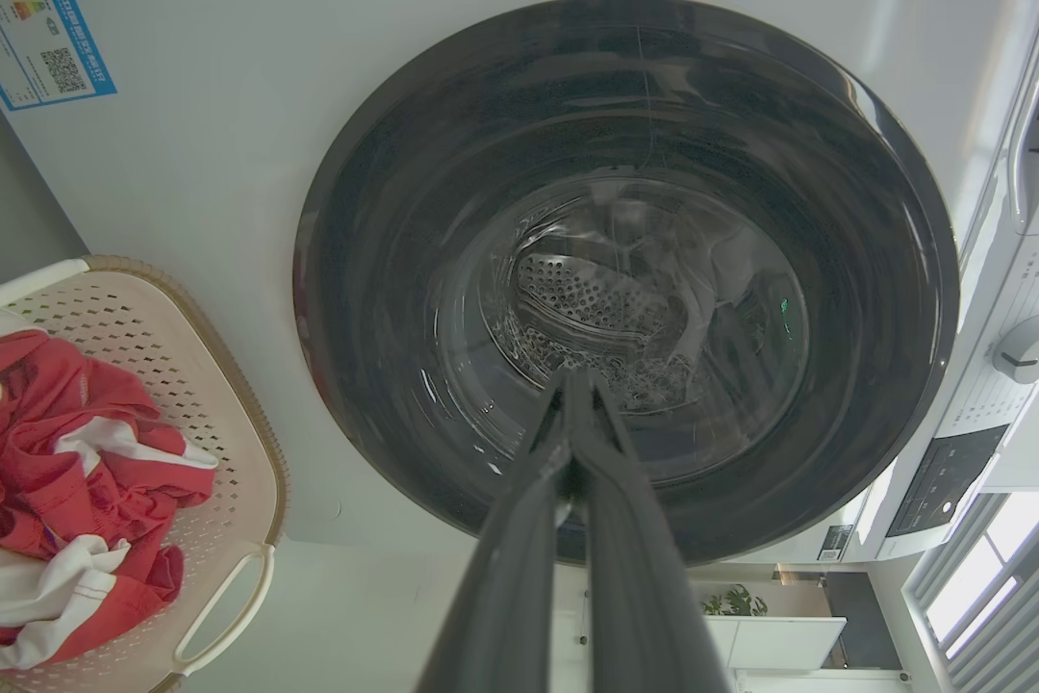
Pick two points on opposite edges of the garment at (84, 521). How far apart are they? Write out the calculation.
Physical size ≈ 22.7 cm
Opposite edges: (84, 356), (84, 651)
Size in pixels = 651 - 356 = 295 px
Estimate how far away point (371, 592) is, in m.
0.910
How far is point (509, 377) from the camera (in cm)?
44.9
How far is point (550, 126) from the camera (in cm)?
28.4
